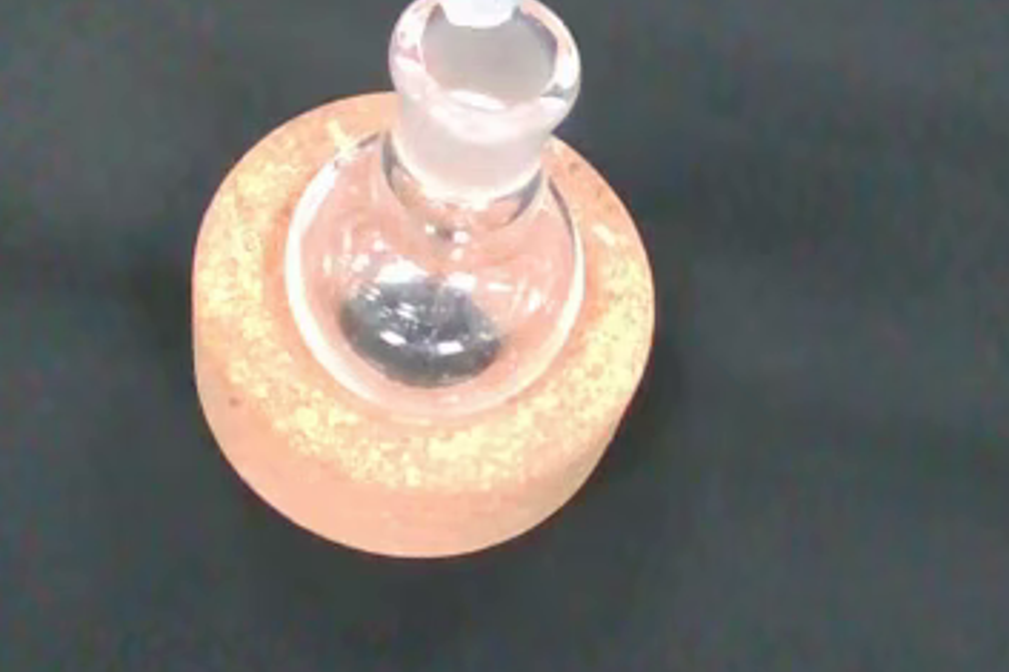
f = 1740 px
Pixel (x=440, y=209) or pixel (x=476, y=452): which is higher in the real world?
Pixel (x=440, y=209).
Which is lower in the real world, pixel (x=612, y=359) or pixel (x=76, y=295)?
Pixel (x=76, y=295).
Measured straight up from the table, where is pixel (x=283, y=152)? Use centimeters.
3.1 centimeters.
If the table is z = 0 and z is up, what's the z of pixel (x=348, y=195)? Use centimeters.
4.5 centimeters.
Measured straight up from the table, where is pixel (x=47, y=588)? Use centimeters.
0.0 centimeters.
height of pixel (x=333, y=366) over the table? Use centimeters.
3.1 centimeters.
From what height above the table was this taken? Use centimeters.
29.1 centimeters.
